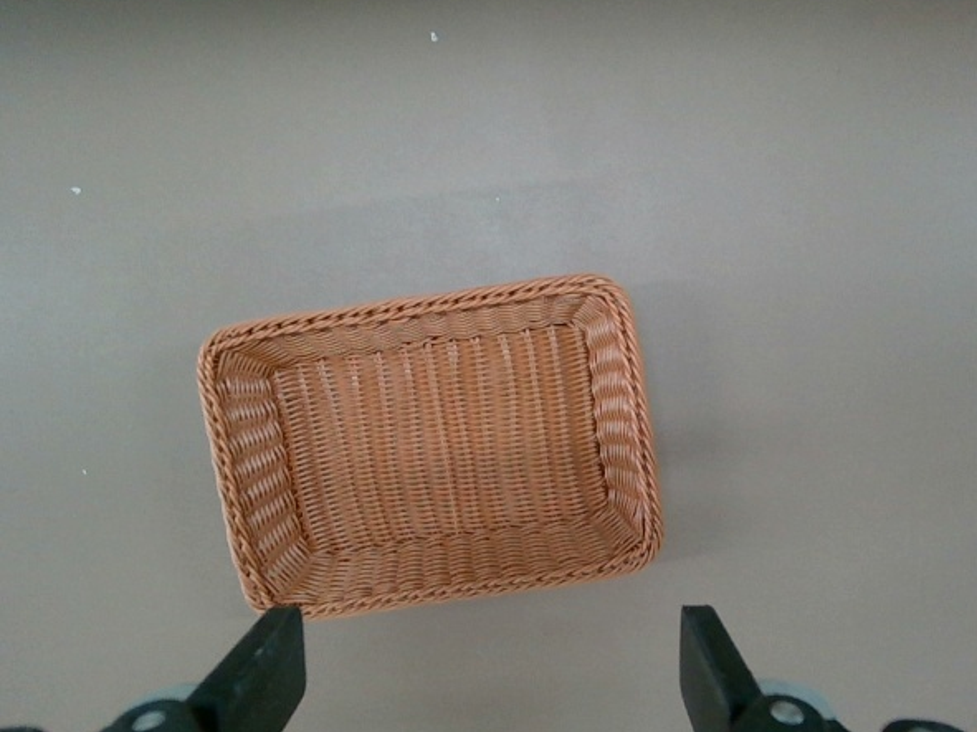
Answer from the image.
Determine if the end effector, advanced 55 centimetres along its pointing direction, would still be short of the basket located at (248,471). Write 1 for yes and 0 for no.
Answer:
0
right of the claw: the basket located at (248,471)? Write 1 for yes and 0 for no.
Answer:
0
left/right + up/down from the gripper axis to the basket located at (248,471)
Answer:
22.0 centimetres left, then 4.3 centimetres down
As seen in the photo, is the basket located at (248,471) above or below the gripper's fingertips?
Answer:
above
